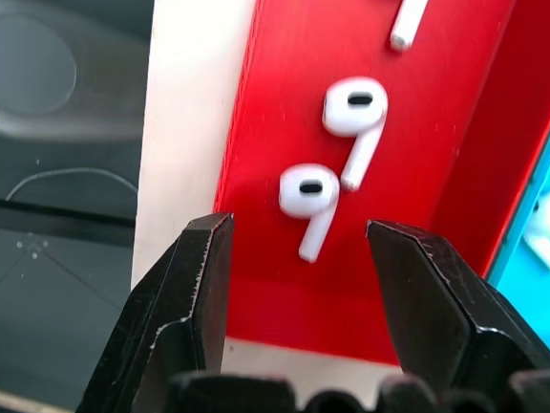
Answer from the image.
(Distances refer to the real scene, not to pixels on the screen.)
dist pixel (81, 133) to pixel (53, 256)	26.1 inches
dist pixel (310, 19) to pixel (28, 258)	35.3 inches
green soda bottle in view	false
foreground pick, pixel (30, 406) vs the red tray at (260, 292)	the red tray at (260, 292)
